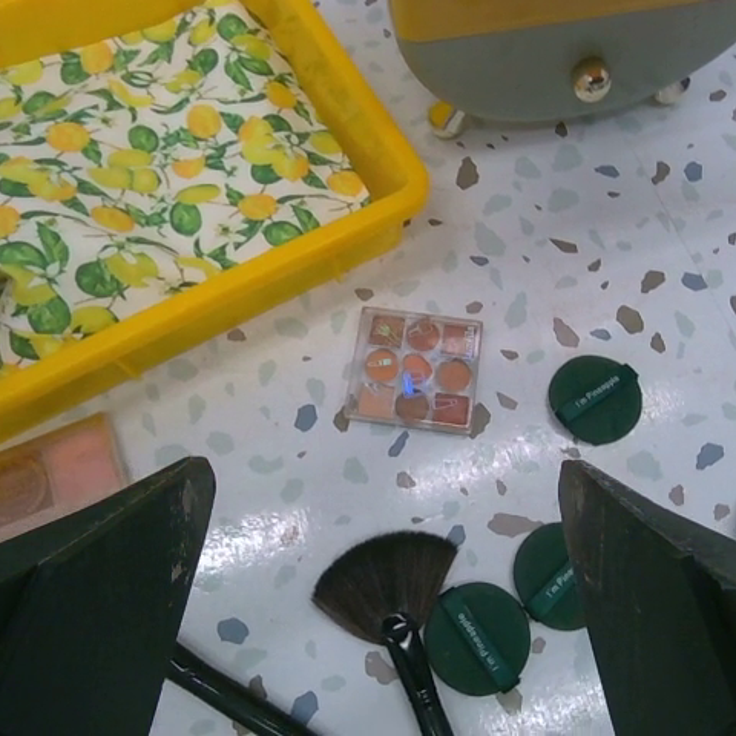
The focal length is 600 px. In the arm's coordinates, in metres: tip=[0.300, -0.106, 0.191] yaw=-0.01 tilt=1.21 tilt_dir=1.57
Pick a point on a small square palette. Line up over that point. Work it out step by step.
Small square palette: at (416, 361)
Where the gripper would land: (404, 538)
Offset right in the image ~ 0.007 m
Offset up in the image ~ 0.096 m
Image right, in the arm's axes = (cos(yaw), sin(yaw)) = (cos(-0.01), sin(-0.01)) = (1.000, -0.010)
Image up, in the arm's axes = (-sin(yaw), cos(yaw)) = (0.010, 1.000)
Move = offset right * image right + offset up * image up = 0.007 * (1.000, -0.010) + 0.096 * (0.010, 1.000) = (0.008, 0.096) m
Target = tip + move = (0.300, -0.106) + (0.008, 0.096) = (0.308, -0.010) m
Distance to move = sqrt(0.008**2 + 0.096**2) = 0.096 m
Lined up already (within 0.02 m)? 0.096 >= 0.02, so no
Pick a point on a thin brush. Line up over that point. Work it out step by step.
Thin brush: at (379, 591)
Where the gripper would land: (404, 538)
Offset right in the image ~ -0.012 m
Offset up in the image ~ -0.025 m
Image right, in the arm's axes = (cos(yaw), sin(yaw)) = (cos(-0.01), sin(-0.01)) = (1.000, -0.010)
Image up, in the arm's axes = (-sin(yaw), cos(yaw)) = (0.010, 1.000)
Move = offset right * image right + offset up * image up = -0.012 * (1.000, -0.010) + (-0.025) * (0.010, 1.000) = (-0.012, -0.025) m
Target = tip + move = (0.300, -0.106) + (-0.012, -0.025) = (0.288, -0.131) m
Distance to move = sqrt((-0.012)**2 + (-0.025)**2) = 0.028 m
Lined up already (within 0.02 m)? 0.028 >= 0.02, so no
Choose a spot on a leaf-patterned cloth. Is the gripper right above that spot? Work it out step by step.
Leaf-patterned cloth: at (98, 177)
Where the gripper would land: (404, 538)
Offset right in the image ~ -0.171 m
Offset up in the image ~ 0.192 m
Image right, in the arm's axes = (cos(yaw), sin(yaw)) = (cos(-0.01), sin(-0.01)) = (1.000, -0.010)
Image up, in the arm's axes = (-sin(yaw), cos(yaw)) = (0.010, 1.000)
Move = offset right * image right + offset up * image up = -0.171 * (1.000, -0.010) + 0.192 * (0.010, 1.000) = (-0.169, 0.194) m
Target = tip + move = (0.300, -0.106) + (-0.169, 0.194) = (0.131, 0.088) m
Distance to move = sqrt((-0.169)**2 + 0.194**2) = 0.257 m
Lined up (within 0.02 m)? 0.257 >= 0.02, so no
